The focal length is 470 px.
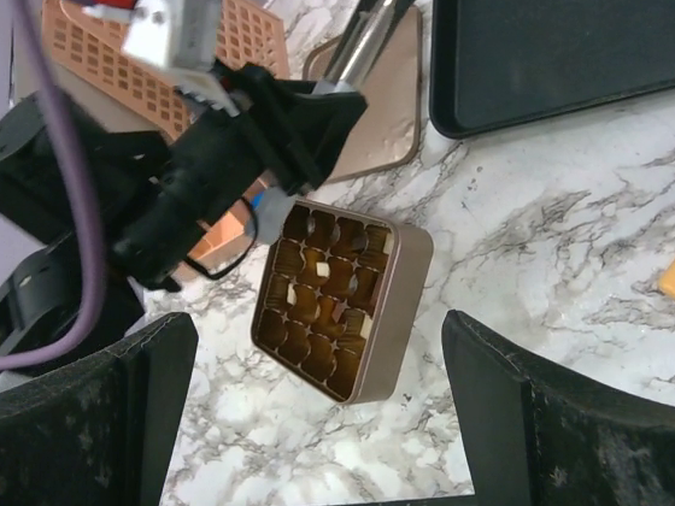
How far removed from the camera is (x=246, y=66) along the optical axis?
279 millimetres

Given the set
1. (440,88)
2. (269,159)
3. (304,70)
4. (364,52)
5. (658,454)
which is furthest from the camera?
(304,70)

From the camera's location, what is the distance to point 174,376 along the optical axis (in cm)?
12.9

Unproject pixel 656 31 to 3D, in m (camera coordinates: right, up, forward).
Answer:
(0.236, 0.164, 0.350)

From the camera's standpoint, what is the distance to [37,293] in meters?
0.278

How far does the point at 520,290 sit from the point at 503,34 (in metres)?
0.239

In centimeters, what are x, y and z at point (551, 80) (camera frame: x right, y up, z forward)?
(18.1, 14.7, 40.1)

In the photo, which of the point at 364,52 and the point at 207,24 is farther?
the point at 364,52

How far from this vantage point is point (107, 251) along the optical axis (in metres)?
0.279

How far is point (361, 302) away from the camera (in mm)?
485

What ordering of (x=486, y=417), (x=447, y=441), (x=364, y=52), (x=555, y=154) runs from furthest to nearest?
(x=447, y=441), (x=555, y=154), (x=364, y=52), (x=486, y=417)

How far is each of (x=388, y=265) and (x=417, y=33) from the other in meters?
0.264

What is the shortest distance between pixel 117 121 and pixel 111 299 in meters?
0.459

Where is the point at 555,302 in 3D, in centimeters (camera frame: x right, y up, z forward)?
(17.5, -4.0, 37.8)

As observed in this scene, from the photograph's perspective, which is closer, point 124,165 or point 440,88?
point 124,165

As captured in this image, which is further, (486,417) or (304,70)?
(304,70)

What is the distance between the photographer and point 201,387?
74.8 cm

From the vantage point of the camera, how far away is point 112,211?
0.265 m

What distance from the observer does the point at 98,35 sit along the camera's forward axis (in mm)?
571

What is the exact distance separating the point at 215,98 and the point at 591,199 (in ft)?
0.948

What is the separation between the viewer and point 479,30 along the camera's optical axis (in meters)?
0.460

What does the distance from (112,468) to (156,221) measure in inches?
8.36

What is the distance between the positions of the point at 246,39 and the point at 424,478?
58.2 centimetres
